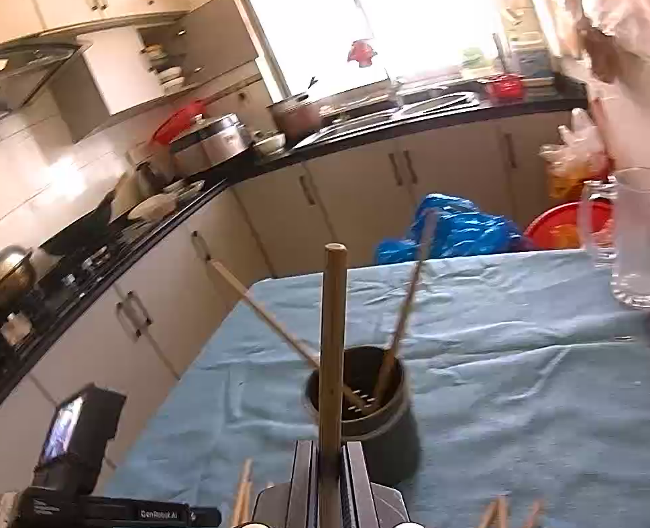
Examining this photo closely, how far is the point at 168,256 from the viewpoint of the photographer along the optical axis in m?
1.364

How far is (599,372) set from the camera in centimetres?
33.4

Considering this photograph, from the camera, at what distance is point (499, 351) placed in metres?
0.411

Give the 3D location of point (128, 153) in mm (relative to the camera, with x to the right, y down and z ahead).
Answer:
(-983, -606, 1889)

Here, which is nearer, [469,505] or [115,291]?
[469,505]

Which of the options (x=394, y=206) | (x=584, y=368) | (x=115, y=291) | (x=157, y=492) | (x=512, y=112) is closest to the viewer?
(x=584, y=368)

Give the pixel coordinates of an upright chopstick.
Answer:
(333,352)

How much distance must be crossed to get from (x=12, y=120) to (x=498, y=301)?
6.072 feet

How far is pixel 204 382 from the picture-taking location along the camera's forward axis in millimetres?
545

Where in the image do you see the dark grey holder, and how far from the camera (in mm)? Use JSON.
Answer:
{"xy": [384, 433], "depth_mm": 279}

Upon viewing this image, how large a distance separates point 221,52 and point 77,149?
34.74 inches

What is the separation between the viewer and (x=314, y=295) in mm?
652

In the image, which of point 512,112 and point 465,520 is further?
point 512,112

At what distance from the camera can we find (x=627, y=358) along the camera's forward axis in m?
0.332

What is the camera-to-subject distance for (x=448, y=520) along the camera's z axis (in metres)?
0.265

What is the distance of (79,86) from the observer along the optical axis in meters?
1.423

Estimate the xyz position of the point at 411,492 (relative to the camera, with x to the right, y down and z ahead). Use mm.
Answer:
(74, 189, 302)

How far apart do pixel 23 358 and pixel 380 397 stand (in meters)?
0.970

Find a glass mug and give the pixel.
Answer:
[642, 238]

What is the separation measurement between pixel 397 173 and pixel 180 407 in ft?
3.980
